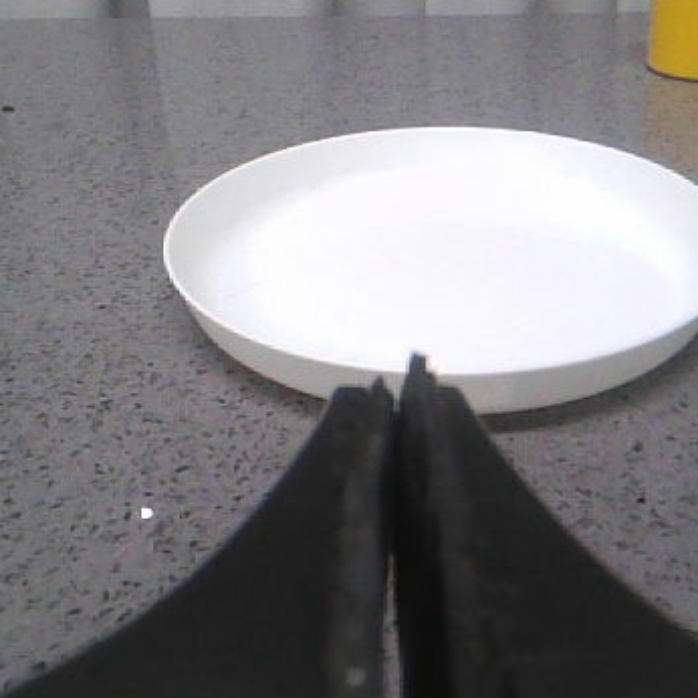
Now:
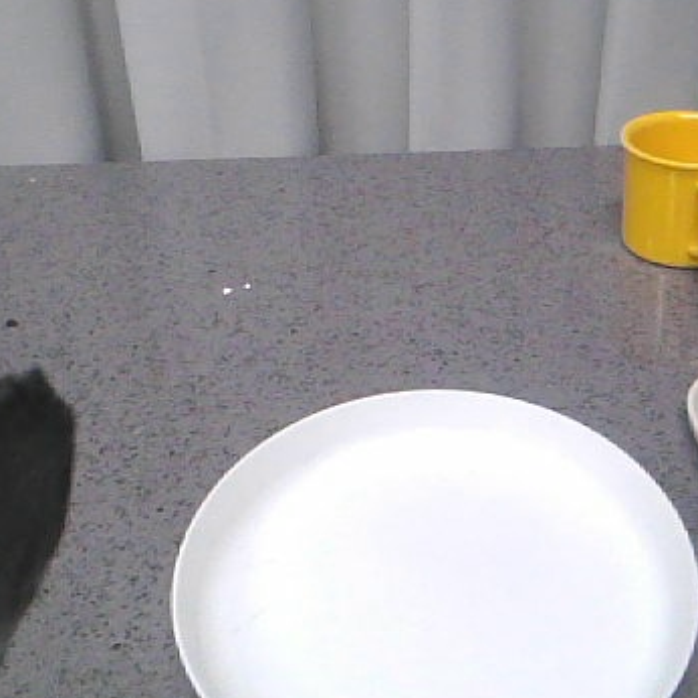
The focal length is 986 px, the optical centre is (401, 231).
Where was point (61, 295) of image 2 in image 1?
[61, 94]
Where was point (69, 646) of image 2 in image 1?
[50, 307]
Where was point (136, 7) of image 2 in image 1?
out of view
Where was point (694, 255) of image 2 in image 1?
out of view
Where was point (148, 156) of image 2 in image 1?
[157, 14]
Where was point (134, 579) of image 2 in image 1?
[124, 265]
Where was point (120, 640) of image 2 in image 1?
[105, 303]
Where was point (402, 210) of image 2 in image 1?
[417, 49]
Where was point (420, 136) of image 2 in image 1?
out of view
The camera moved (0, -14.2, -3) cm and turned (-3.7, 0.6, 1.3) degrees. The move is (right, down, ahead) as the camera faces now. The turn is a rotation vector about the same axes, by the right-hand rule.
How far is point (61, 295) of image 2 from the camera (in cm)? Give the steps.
In image 1: (61, 94)
Lens distortion: small
Corrected for the turn = (61, 94) rotated by (3.7, -0.6, -1.3) degrees = (42, 36)
Parallax in y = 36 - 295 = -259 px
Pixels from centre = 36 - 231 = -195 px
Depth = (focal length * move down - pixels from centre * move ahead) / parallax = (986 * (-14.2) - (-195) * (-3)) / (-259) = (-14001.2 - 585) / (-259) = -14586.2 / (-259) = 56.3 cm
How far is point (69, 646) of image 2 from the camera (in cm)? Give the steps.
In image 1: (50, 307)
Lens distortion: small
Corrected for the turn = (50, 307) rotated by (3.7, -0.6, -1.3) degrees = (41, 251)
Parallax in y = 251 - 646 = -395 px
Pixels from centre = 251 - 231 = 20 px
Depth = (focal length * move down - pixels from centre * move ahead) / parallax = (986 * (-14.2) - 20 * (-3)) / (-395) = (-14001.2 - (-60)) / (-395) = -13941.2 / (-395) = 35.3 cm
